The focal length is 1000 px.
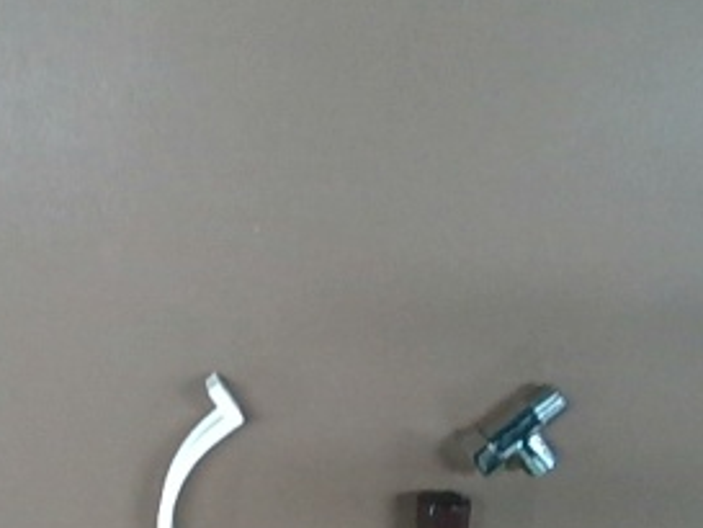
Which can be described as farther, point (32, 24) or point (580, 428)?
point (580, 428)

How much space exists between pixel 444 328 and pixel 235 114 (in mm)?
162

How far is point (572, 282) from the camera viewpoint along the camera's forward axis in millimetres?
572

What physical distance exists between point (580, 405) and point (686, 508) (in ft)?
0.287

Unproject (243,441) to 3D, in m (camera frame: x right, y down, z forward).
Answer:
(-0.061, 0.100, 0.557)

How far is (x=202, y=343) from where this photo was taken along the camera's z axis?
55.0 centimetres

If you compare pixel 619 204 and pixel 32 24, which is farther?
pixel 619 204

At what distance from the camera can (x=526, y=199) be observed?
0.565m

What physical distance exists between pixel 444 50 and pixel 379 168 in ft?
0.222

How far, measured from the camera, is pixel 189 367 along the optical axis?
55.0cm

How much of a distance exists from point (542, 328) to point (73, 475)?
274mm

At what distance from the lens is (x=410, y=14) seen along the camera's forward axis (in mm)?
550

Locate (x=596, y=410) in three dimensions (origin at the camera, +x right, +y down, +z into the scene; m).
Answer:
(0.134, 0.083, 0.579)

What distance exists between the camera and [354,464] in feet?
1.855

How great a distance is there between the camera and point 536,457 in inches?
22.06

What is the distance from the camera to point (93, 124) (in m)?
0.534

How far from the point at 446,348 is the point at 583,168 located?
11.8 centimetres

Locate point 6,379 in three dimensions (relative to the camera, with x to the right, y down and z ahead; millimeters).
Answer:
(-193, 64, 538)

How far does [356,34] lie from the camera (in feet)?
1.796

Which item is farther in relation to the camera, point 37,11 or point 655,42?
point 655,42

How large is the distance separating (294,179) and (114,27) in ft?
0.405
